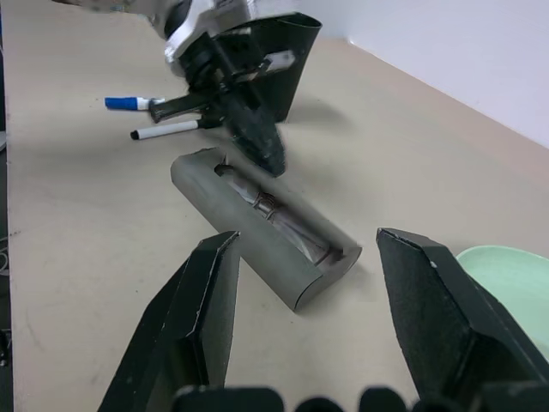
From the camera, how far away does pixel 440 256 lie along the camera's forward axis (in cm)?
7.5

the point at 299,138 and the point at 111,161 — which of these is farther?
the point at 299,138

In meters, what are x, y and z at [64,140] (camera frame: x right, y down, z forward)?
(-0.181, -0.058, 0.299)

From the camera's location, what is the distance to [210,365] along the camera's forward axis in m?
0.067

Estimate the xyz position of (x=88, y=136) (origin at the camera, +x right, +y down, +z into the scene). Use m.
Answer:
(-0.167, -0.064, 0.313)

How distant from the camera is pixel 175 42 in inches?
9.65

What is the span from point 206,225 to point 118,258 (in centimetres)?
6.6

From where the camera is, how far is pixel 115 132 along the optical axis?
12.86 inches

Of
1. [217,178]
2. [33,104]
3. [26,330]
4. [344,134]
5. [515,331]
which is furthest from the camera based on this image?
[344,134]

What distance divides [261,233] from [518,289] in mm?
217

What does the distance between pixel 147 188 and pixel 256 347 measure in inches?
6.13

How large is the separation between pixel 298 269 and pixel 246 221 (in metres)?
0.050

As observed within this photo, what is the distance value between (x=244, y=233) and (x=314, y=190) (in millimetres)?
118

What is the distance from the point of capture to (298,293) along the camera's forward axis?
206 mm

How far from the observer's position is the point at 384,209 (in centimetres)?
32.9

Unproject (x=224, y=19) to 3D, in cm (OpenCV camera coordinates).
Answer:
(-2.9, -12.5, 22.6)

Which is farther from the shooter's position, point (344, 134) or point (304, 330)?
point (344, 134)

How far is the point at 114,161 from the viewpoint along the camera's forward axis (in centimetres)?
29.2

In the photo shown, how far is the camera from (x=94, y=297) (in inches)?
7.56

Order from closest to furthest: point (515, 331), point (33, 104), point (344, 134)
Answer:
point (515, 331)
point (33, 104)
point (344, 134)

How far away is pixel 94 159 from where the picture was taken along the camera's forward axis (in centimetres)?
28.7

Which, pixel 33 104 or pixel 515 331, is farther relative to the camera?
pixel 33 104

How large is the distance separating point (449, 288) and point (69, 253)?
0.216m
